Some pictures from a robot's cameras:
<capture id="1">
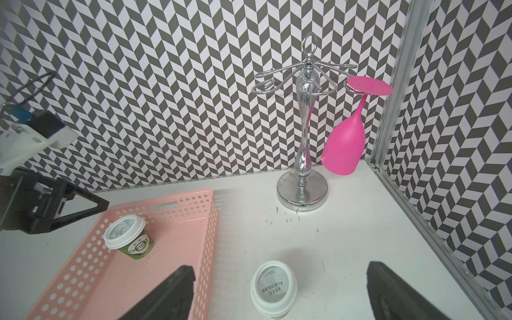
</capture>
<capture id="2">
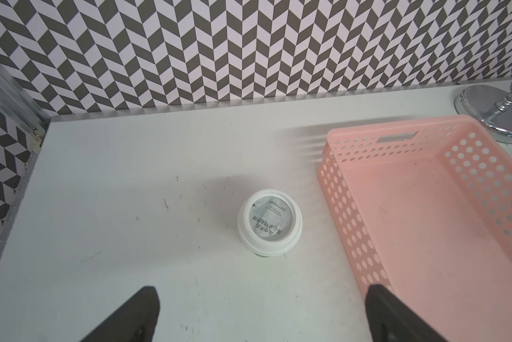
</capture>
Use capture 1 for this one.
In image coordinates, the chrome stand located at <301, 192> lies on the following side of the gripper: right.
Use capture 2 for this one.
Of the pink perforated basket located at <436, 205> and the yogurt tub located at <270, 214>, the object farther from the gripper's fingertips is the pink perforated basket.
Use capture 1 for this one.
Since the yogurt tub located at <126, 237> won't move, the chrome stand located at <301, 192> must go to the left in the image to meet it.
